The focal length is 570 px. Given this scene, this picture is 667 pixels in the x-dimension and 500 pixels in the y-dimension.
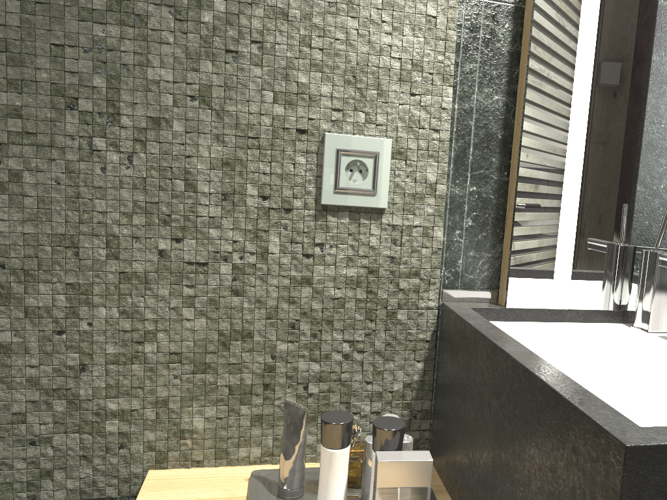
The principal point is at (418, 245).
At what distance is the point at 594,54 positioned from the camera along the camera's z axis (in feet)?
3.56

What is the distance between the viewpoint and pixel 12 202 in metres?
0.93

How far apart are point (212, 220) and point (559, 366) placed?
665mm

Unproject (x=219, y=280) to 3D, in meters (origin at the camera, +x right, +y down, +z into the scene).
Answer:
(-0.36, 0.06, 1.02)

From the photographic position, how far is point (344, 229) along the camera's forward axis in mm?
1057

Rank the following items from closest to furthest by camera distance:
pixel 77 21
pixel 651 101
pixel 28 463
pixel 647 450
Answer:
pixel 647 450 → pixel 77 21 → pixel 28 463 → pixel 651 101

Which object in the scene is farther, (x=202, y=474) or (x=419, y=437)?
(x=419, y=437)

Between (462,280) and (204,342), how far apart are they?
49 cm

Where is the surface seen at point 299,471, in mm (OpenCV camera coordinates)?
(-201, 381, 961)

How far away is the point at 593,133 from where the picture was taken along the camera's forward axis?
3.63 ft

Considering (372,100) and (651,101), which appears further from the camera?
(651,101)

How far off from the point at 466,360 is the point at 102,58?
0.78 meters

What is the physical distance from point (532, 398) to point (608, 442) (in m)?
0.17

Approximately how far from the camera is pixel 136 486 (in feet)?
3.36

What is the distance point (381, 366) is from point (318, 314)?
16 cm

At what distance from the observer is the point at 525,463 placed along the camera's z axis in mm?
729

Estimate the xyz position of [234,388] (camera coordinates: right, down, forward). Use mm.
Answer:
(-339, 263, 1044)

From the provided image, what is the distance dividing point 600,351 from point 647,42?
60 centimetres

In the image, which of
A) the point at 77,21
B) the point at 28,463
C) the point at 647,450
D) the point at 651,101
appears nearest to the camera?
the point at 647,450

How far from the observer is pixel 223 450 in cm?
105

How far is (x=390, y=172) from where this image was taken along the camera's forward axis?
3.49 feet

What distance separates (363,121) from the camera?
1041 millimetres

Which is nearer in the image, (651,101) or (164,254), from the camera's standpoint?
(164,254)
